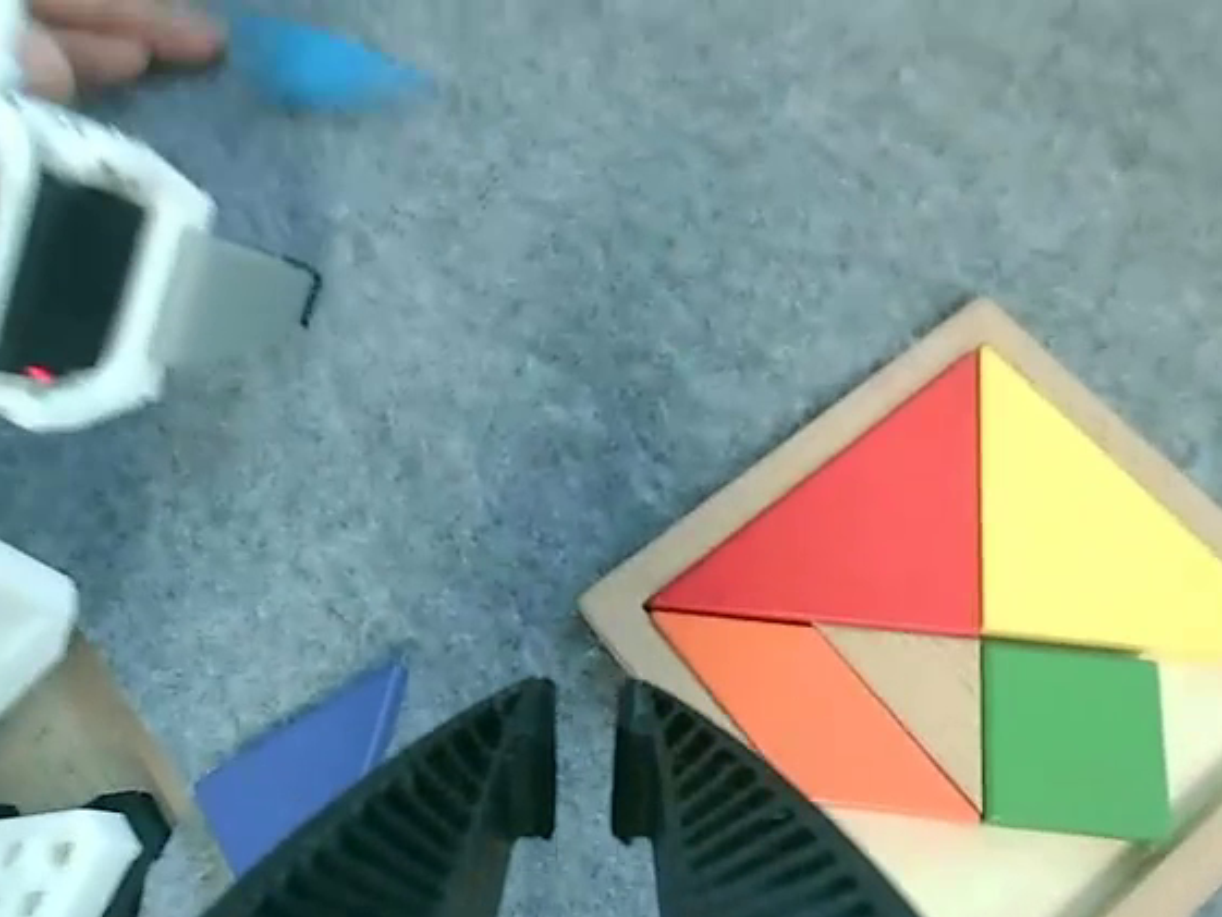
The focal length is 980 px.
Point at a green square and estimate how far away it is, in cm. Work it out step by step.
Pixel: (1070, 743)
Edge pixels: (1076, 647), (1076, 833)
Size in pixels = 833 - 647 = 186 px
True size ~ 3.6 cm
Distance from the camera = focal length * true size / size in pixels = 980 * 3.6 / 186 = 19.0 cm
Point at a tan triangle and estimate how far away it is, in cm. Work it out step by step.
Pixel: (918, 687)
Edge pixels: (896, 716), (978, 641)
Size in pixels = sqrt((978 - 896)**2 + (716 - 641)**2) = 111 px
True size ~ 2.3 cm
Distance from the camera = focal length * true size / size in pixels = 980 * 2.3 / 111 = 20.3 cm
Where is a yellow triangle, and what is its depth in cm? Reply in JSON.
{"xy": [1092, 526], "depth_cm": 20.9}
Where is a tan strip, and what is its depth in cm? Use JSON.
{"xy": [79, 752], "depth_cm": 21.3}
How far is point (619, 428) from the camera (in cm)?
23.1
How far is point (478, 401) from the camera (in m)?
0.235
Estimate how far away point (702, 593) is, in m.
0.207
